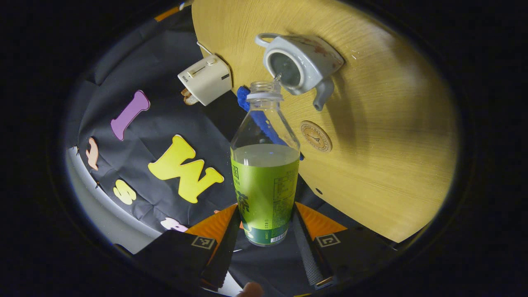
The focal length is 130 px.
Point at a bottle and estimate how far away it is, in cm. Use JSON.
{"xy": [265, 143], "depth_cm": 9.1}
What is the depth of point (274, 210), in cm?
10.0
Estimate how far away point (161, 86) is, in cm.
42.8
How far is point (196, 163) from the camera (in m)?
0.57
